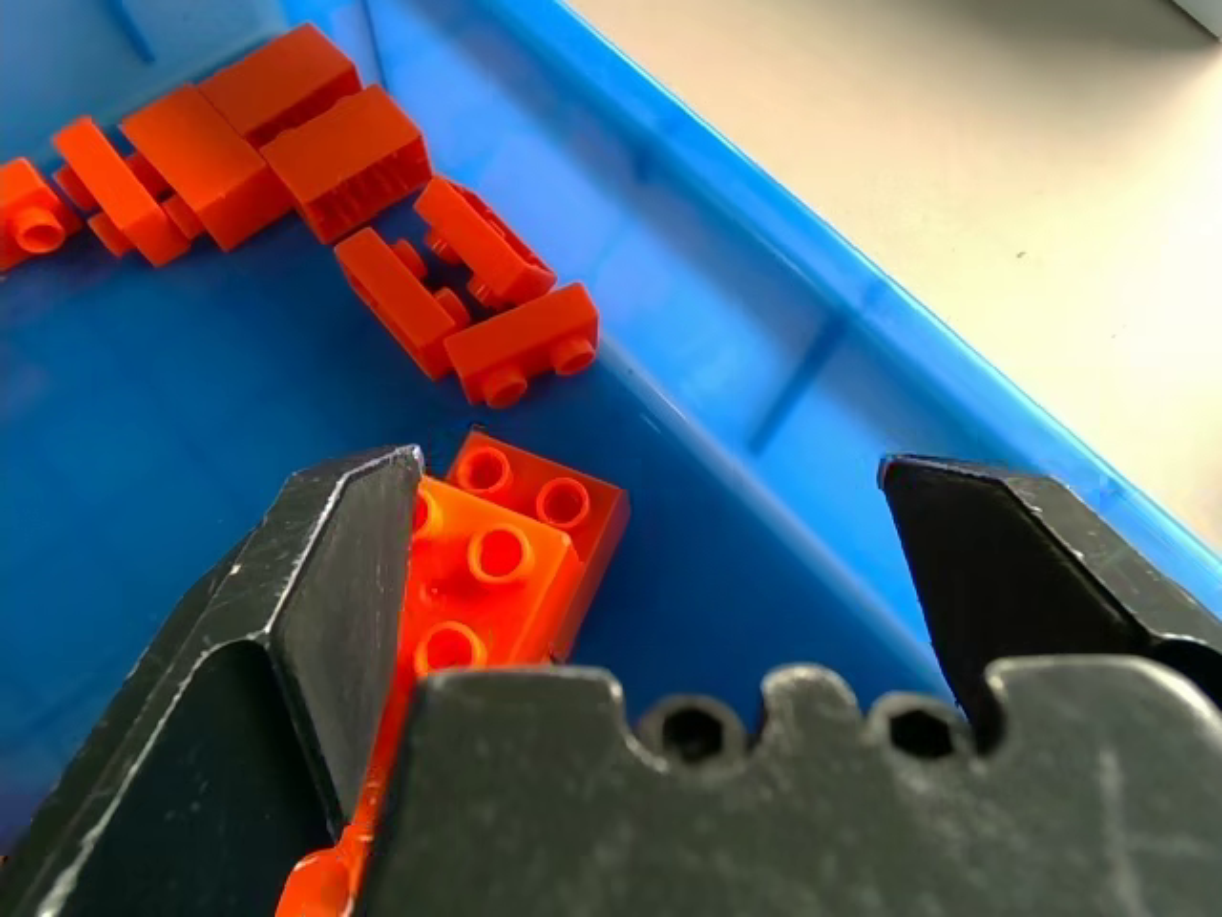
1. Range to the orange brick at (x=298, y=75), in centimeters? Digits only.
16.6
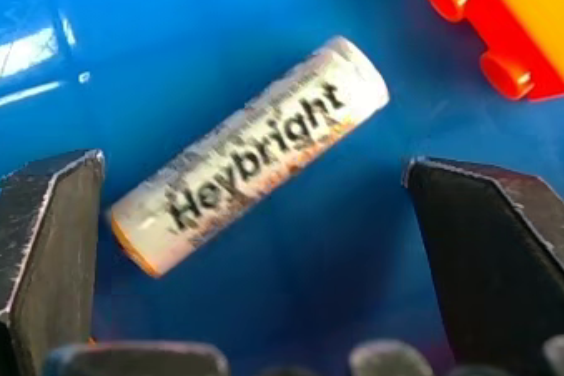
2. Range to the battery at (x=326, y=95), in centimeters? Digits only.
9.8
